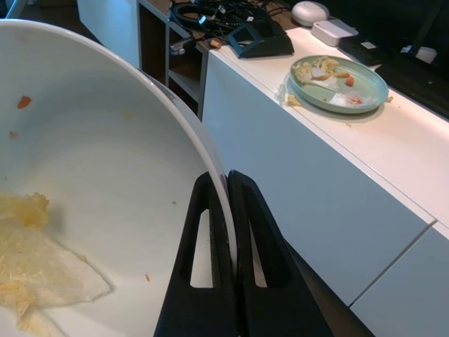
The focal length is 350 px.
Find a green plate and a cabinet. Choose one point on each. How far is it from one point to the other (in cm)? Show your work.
Green plate: at (339, 84), depth ~ 71.9 cm
Cabinet: at (324, 175), depth ~ 64.3 cm
Gap across the image ~ 20.4 cm
Depth gap = 71.9 - 64.3 = 7.6 cm
Straight-line distance = sqrt(gap across the image**2 + depth gap**2) = sqrt(20.4**2 + 7.6**2) = 21.8 cm
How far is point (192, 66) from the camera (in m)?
1.011
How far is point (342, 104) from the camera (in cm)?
65.7
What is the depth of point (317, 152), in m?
0.634
